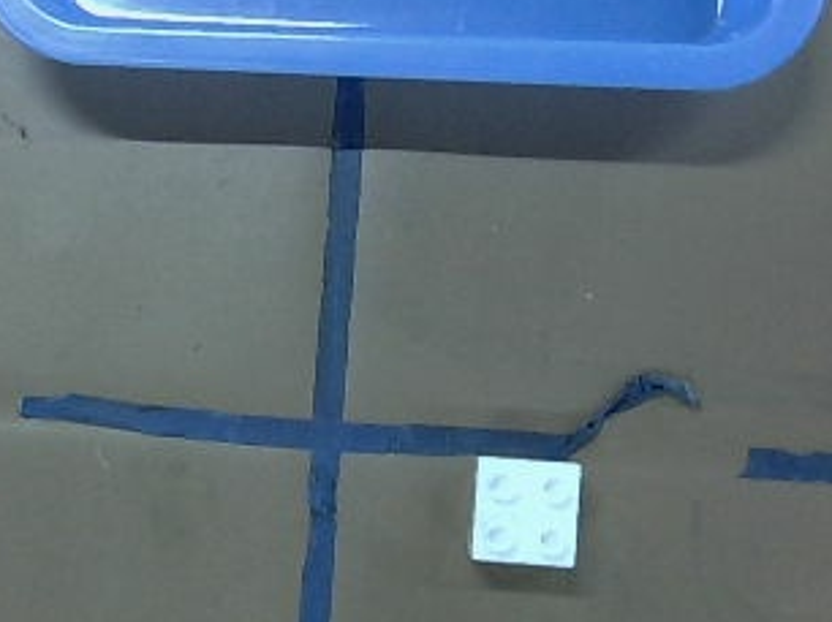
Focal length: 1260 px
what depth is the white block at
Answer: 38.9cm.
How broad is the white block?
Answer: 3.2cm.
